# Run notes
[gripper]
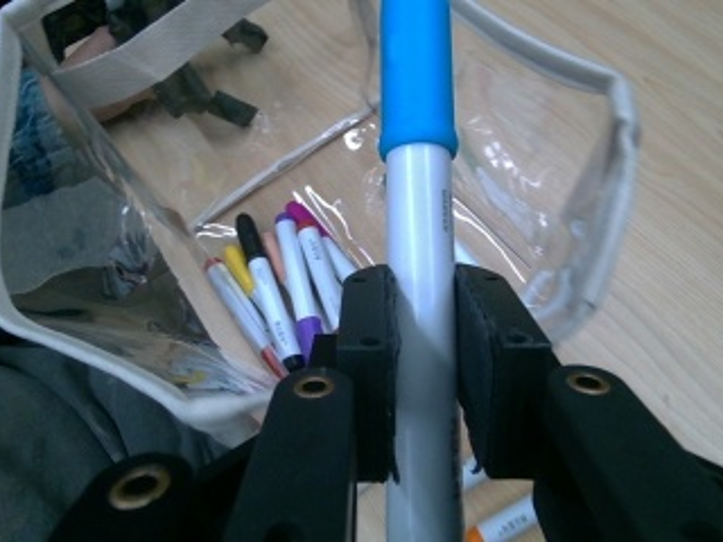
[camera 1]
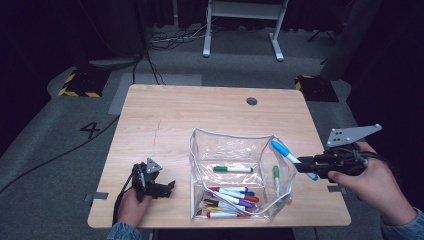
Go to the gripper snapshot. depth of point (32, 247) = 0.199 m
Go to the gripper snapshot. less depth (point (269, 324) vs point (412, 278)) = Point (412, 278)
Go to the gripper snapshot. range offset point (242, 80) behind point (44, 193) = 0.260 m
